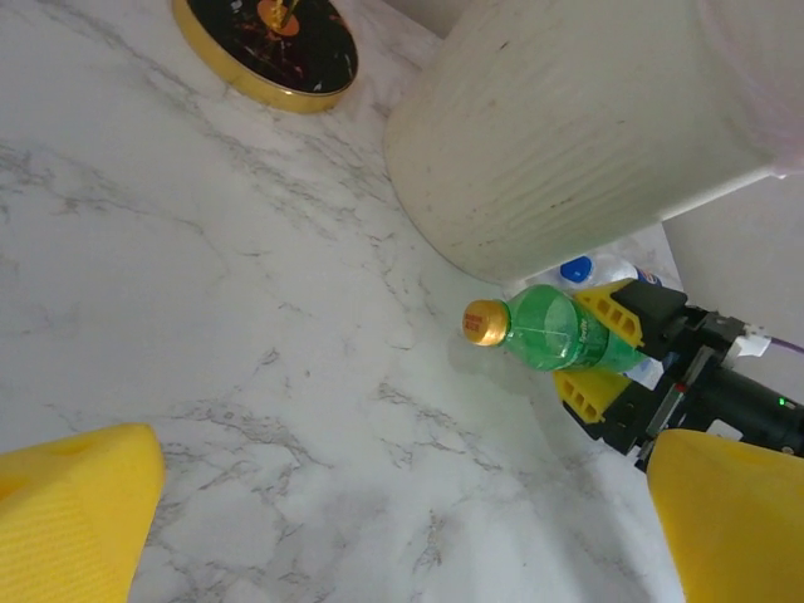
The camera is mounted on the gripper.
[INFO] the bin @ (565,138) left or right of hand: right
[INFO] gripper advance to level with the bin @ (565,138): 25.2 cm
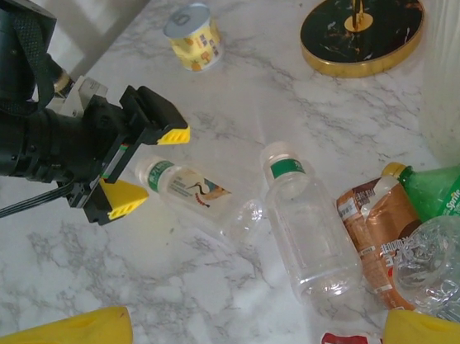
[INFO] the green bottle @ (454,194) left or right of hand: right
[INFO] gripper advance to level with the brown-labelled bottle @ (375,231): 15.1 cm
